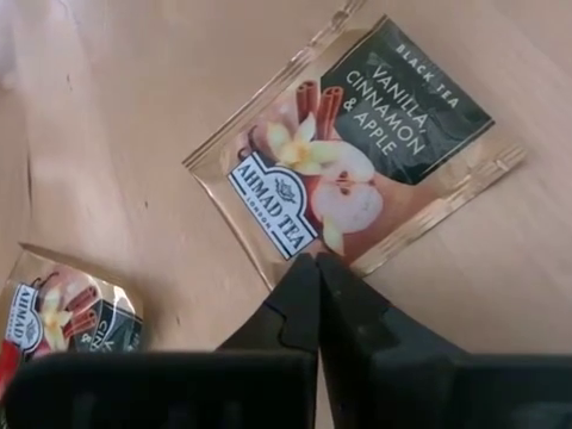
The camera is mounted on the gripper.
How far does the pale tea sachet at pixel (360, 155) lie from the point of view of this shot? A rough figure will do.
11 cm

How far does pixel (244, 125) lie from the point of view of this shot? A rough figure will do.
13 cm

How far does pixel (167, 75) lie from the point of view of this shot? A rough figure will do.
15 cm

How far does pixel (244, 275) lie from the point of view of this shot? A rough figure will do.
12 cm

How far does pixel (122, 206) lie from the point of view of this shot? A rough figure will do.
15 cm

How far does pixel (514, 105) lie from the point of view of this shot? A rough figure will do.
10 cm

